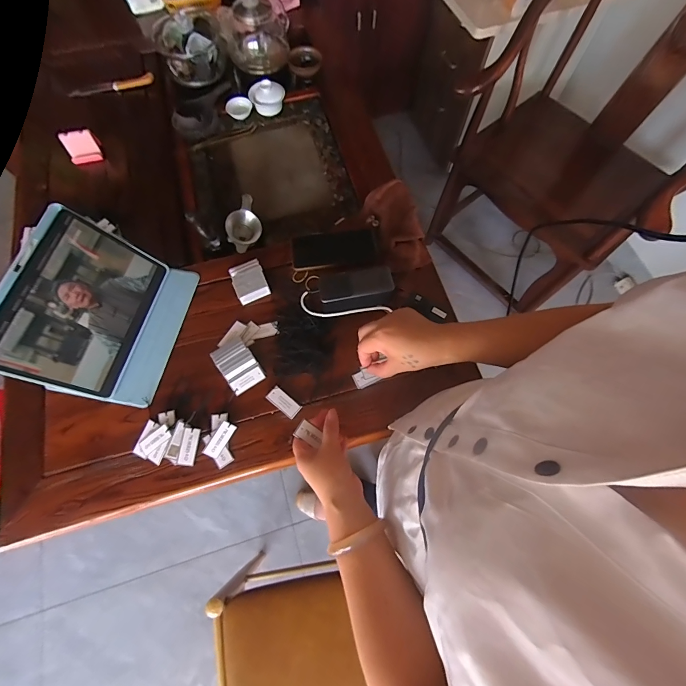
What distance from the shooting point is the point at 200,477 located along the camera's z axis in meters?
0.555

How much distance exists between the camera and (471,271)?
144.3 cm

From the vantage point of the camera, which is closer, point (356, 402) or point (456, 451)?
point (456, 451)

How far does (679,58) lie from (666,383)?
135.2 centimetres

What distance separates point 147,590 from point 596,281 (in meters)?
2.145

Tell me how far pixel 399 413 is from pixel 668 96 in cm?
126.4

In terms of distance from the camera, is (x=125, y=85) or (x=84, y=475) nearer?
(x=84, y=475)

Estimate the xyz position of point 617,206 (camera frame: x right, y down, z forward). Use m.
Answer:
(0.913, -0.452, 1.142)

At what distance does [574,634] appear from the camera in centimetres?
14.5

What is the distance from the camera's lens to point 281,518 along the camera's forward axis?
123.1 centimetres

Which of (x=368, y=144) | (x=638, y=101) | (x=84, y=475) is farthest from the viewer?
(x=638, y=101)

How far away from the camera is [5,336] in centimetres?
51.1

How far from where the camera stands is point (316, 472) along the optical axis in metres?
0.404

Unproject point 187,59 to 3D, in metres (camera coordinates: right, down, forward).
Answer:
(-0.382, -0.697, 0.844)

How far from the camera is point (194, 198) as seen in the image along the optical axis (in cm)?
83.2

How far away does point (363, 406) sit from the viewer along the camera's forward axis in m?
0.584

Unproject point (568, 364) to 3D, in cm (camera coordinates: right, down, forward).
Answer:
(14.9, 1.4, 22.7)

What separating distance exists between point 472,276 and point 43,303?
53.70 inches

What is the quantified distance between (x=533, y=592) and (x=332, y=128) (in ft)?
3.140

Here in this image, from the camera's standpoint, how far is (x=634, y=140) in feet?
3.703

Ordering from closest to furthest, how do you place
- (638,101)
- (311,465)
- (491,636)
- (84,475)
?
1. (491,636)
2. (311,465)
3. (84,475)
4. (638,101)

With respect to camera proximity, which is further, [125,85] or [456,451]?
[125,85]

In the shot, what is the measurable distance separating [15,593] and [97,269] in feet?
4.991
